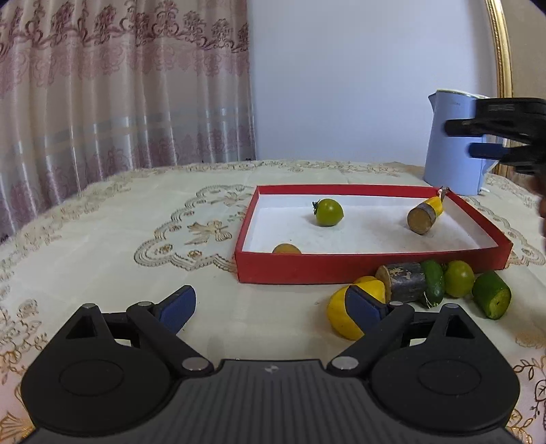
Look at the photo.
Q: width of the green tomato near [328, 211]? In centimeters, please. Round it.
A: 3 cm.
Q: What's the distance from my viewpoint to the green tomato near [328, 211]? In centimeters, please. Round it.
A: 31 cm.
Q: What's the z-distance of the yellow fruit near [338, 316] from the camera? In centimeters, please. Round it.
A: 16 cm.
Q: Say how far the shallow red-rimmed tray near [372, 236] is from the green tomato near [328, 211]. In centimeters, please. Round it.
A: 6 cm.
